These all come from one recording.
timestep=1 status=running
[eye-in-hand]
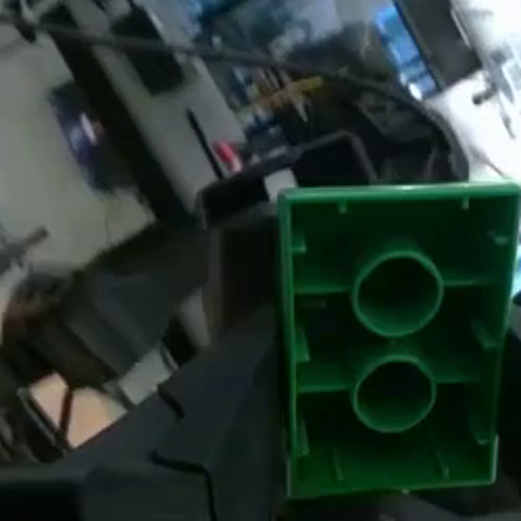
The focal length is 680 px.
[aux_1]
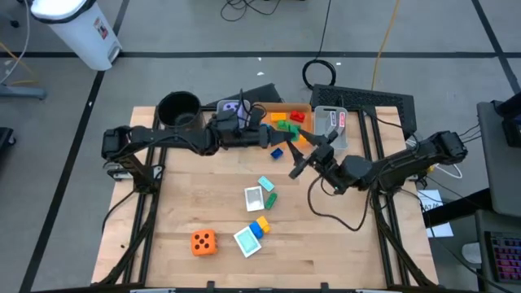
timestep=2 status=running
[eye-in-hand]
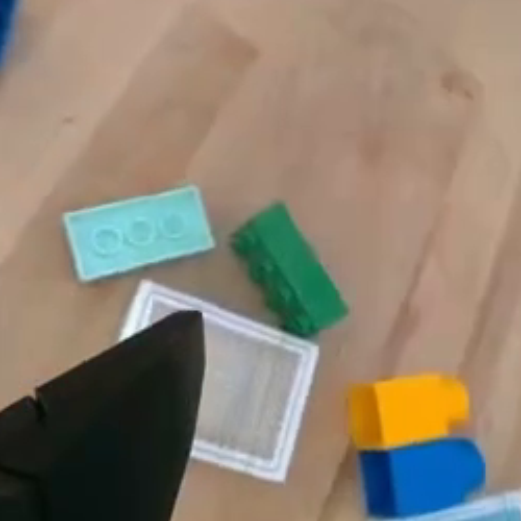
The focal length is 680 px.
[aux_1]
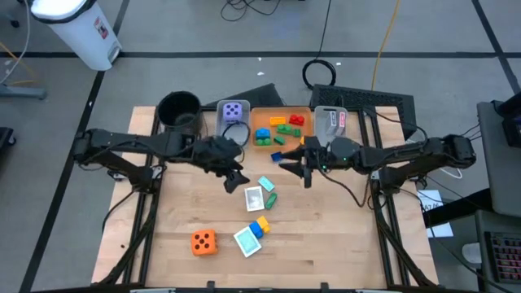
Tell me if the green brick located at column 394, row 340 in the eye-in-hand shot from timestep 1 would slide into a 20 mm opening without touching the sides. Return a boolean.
False

